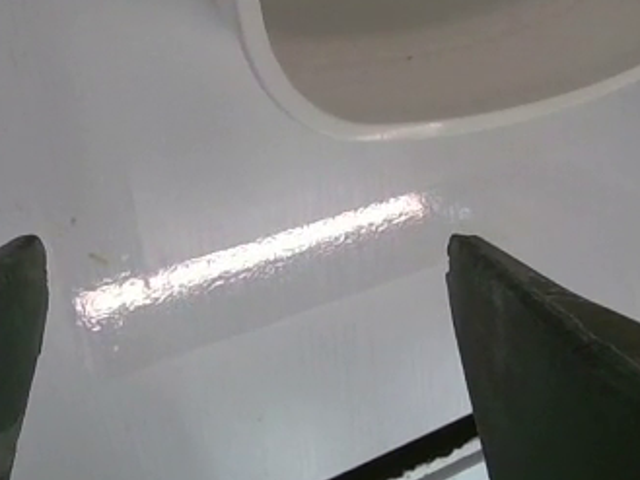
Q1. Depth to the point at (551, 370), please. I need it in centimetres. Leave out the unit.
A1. 10.2

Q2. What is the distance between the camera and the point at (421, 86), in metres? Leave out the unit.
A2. 0.336

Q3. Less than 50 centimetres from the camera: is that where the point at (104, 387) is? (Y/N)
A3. Y.

